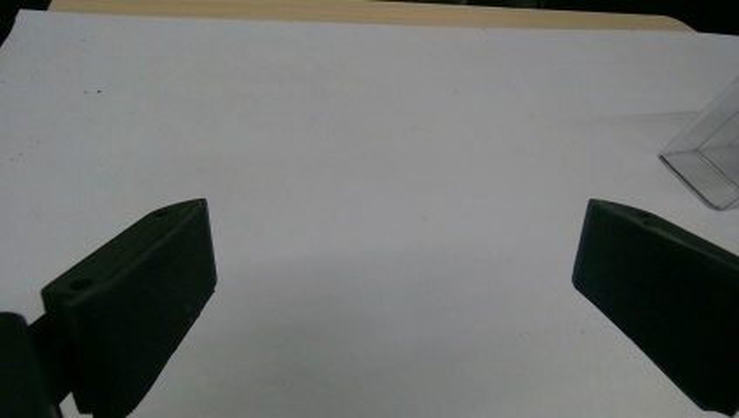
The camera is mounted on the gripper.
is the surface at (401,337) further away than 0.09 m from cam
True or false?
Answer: True.
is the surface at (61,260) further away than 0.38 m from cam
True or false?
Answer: False.
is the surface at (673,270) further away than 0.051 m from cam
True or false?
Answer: True.
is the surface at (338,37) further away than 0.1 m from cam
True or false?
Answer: True.
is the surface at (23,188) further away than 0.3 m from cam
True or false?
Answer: False.
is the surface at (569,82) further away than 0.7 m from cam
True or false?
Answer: False.
